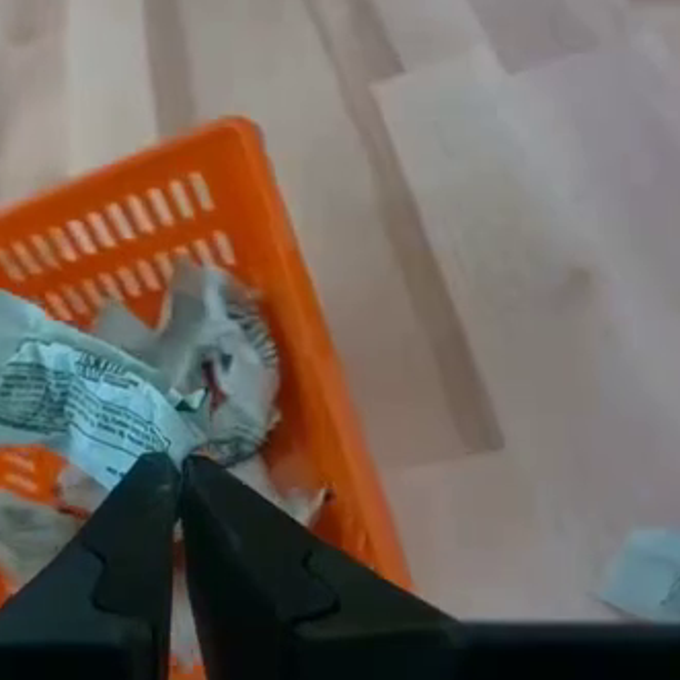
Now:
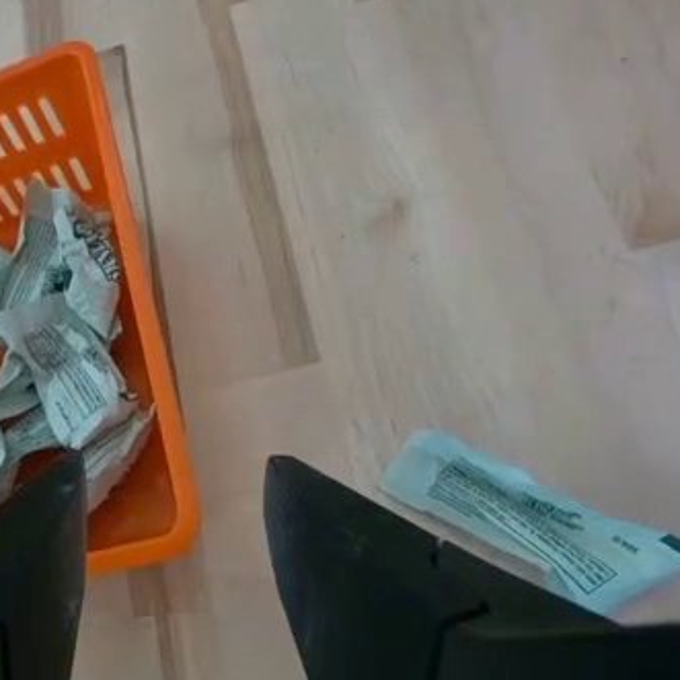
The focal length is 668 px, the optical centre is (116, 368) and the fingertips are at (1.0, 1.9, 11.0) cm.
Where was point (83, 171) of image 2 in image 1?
[230, 246]
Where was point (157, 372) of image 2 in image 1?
[340, 450]
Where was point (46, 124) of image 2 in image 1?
[196, 198]
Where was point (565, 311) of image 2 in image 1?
out of view
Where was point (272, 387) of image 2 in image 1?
[450, 473]
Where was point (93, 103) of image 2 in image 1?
[256, 175]
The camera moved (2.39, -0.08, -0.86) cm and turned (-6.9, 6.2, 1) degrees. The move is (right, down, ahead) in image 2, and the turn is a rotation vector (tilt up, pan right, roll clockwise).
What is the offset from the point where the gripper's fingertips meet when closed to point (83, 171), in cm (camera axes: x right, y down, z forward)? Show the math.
In image 1: (230, 246)
Lens distortion: small
Corrected for the turn = (230, 246) rotated by (6.9, -6.2, -1) degrees = (156, 161)
Shift in x = 156 − 83 = 73 px
Pixels from centre = 156 − 116 = 40 px
Depth = (focal length × move right − pixels from centre × move ahead) / shift = (668 × 2.39 − 40 × (-0.86)) / 73 = (1596.52 − (-34.4)) / 73 = 1630.92 / 73 = 22.3 cm
Right of the camera = (x − centre x) × depth / focal length = (83 − 116) × 22.3 / 668 = -1.1 cm
Down from the camera = (y − centre y) × depth / focal length = (171 − 368) × 22.3 / 668 = -6.6 cm
From the fingertips = (right, down, depth) − fingertips = (-1.1, -6.6, 22.3) − (1.0, 1.9, 11.0) = (-2.1, -8.5, 11.3) cm
If I closed now, would that point be between the fingertips? no
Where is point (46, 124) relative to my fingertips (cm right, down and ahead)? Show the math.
In image 1: (196, 198)
Lens distortion: small
Corrected for the turn = (196, 198) rotated by (6.9, -6.2, -1) degrees = (121, 110)
Shift in x = 121 − 46 = 75 px
Pixels from centre = 121 − 116 = 5 px
Depth = (focal length × move right − pixels from centre × move ahead) / shift = (668 × 2.39 − 5 × (-0.86)) / 75 = (1596.52 − (-4.3)) / 75 = 1600.82 / 75 = 21.3 cm
Right of the camera = (x − centre x) × depth / focal length = (46 − 116) × 21.3 / 668 = -2.2 cm
Down from the camera = (y − centre y) × depth / focal length = (124 − 368) × 21.3 / 668 = -7.8 cm
From the fingertips = (right, down, depth) − fingertips = (-2.2, -7.8, 21.3) − (1.0, 1.9, 11.0) = (-3.2, -9.7, 10.3) cm
If I closed now, would that point be between the fingertips? no
